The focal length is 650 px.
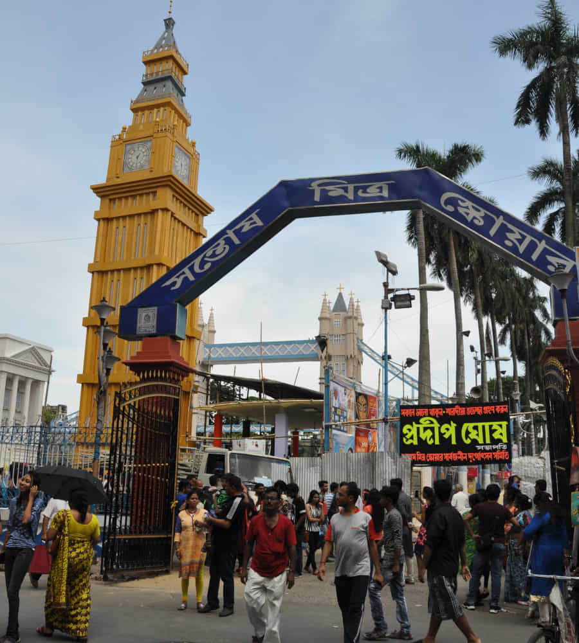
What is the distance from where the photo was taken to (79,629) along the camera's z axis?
649 centimetres

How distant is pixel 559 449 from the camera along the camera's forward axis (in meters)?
8.72

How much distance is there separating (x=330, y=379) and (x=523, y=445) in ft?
136

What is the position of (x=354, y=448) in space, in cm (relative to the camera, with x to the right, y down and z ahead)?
(237, 461, 2362)

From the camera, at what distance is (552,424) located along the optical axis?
8891 millimetres

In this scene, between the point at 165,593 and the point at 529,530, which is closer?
the point at 529,530

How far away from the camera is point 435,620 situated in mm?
6691

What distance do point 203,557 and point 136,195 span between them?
93.5 feet

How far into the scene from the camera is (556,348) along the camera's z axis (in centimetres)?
943

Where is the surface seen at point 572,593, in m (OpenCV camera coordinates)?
(2.44, 2.34, 5.61)

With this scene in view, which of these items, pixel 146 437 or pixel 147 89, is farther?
pixel 147 89

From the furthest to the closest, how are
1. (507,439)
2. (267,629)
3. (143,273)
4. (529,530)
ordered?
(143,273), (507,439), (529,530), (267,629)

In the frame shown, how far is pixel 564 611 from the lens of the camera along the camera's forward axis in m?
5.12

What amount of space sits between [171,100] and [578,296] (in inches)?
1214

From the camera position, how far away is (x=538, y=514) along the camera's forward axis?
7348 millimetres

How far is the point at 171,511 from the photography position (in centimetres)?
1091

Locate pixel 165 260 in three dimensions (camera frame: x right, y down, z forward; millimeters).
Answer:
(-6343, -3098, 33188)

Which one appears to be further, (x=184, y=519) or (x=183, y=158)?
(x=183, y=158)

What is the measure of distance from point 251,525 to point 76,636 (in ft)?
6.63

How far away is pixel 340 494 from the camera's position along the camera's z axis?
6.55 metres

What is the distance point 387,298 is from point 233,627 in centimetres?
1334

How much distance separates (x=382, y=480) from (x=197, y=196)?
23.0m

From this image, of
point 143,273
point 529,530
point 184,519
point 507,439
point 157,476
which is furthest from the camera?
point 143,273
